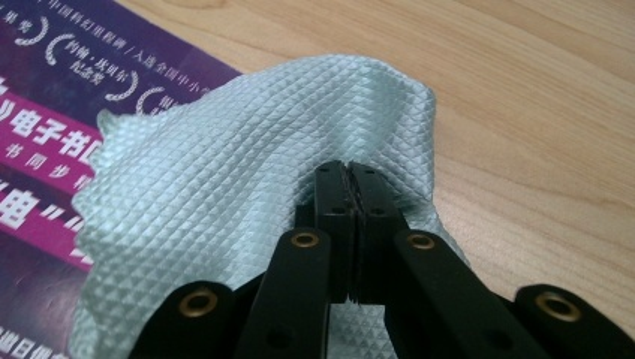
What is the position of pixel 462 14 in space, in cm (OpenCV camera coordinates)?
(6.4, -7.3, 14.2)

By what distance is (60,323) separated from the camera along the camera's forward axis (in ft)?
0.307

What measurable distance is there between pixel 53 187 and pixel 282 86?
0.084m

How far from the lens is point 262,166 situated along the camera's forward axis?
9.5 cm

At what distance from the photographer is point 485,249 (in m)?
0.112

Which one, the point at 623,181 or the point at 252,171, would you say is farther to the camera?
the point at 623,181

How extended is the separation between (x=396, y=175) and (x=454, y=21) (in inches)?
3.49

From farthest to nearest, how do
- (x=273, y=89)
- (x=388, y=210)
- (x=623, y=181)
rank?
(x=623, y=181) > (x=273, y=89) > (x=388, y=210)

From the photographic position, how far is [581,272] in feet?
0.362

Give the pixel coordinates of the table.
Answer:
(539, 112)

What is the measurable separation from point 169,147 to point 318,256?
58 mm

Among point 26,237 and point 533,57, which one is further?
point 533,57

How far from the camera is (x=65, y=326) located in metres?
0.092

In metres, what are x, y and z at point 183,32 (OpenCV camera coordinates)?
(-0.056, -0.063, 0.136)

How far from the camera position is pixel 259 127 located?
0.313 feet

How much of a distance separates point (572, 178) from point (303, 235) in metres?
0.112

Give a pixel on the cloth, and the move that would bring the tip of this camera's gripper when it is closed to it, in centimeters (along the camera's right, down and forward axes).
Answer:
(247, 163), offset (-2.9, -1.3, -1.8)

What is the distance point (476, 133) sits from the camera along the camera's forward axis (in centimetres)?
12.5

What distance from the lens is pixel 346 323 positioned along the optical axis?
8.5 cm
